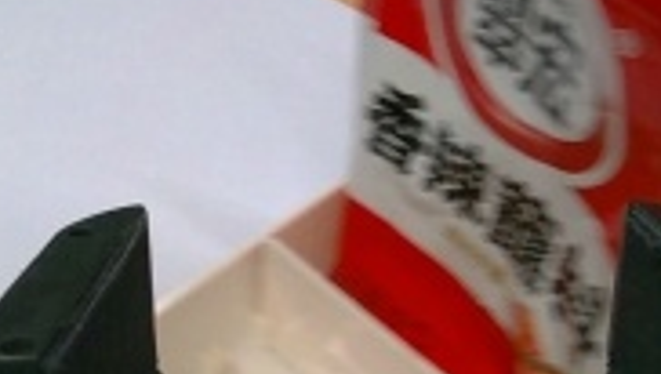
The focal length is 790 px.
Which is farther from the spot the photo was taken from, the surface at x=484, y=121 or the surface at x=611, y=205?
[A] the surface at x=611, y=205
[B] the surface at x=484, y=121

[B]

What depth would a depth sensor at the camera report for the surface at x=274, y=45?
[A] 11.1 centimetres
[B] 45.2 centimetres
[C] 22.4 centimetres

[B]

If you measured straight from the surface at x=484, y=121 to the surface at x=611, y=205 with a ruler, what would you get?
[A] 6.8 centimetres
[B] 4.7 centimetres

[B]

